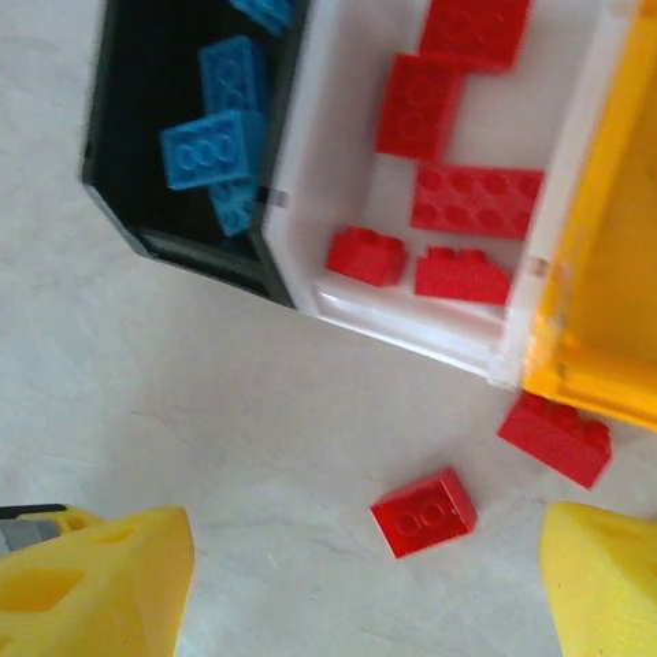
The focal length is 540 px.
Would pushing the red lego @ x=430, y=512 to the right, as seen from the camera, move it toward the blue brick @ x=232, y=65? no
To correct an aim that landed on the blue brick @ x=232, y=65 when the red lego @ x=430, y=512 was the target, which way in the image should it move, left or right? right
For a loop over y counting down from height-1 in top-left-origin pixel coordinates, which is reached first, the blue brick @ x=232, y=65 or the red lego @ x=430, y=512? the red lego
